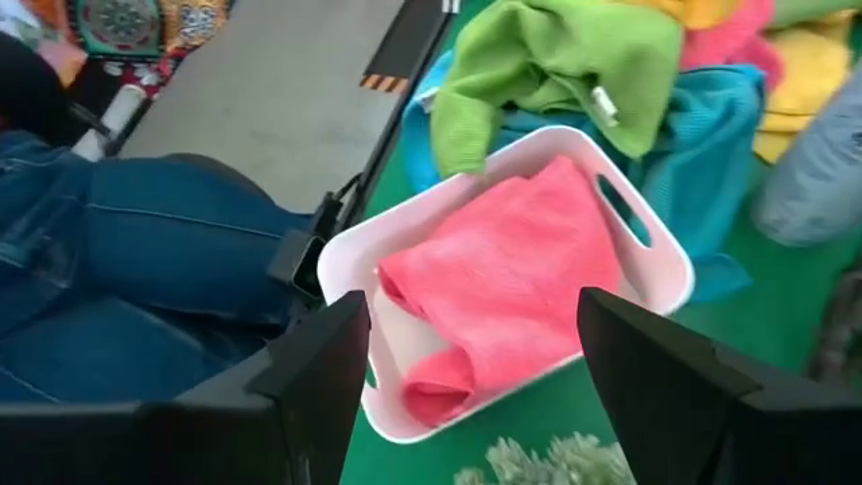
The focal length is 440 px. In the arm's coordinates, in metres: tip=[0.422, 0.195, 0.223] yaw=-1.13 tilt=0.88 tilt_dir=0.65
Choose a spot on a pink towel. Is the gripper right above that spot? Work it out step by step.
Pink towel: at (505, 291)
Where the gripper would land: (525, 417)
Offset right in the image ≈ -0.002 m
Offset up in the image ≈ 0.064 m
Image right, in the arm's axes = (cos(yaw), sin(yaw)) = (cos(-1.13), sin(-1.13)) = (0.427, -0.904)
Image up, in the arm's axes = (-sin(yaw), cos(yaw)) = (0.904, 0.427)
Move = offset right * image right + offset up * image up = -0.002 * (0.427, -0.904) + 0.064 * (0.904, 0.427) = (0.057, 0.029) m
Target = tip + move = (0.422, 0.195) + (0.057, 0.029) = (0.479, 0.224) m
Distance to move = sqrt(0.057^2 + 0.029^2) = 0.064 m
Lined up (within 0.02 m)? 0.064 >= 0.02, so no
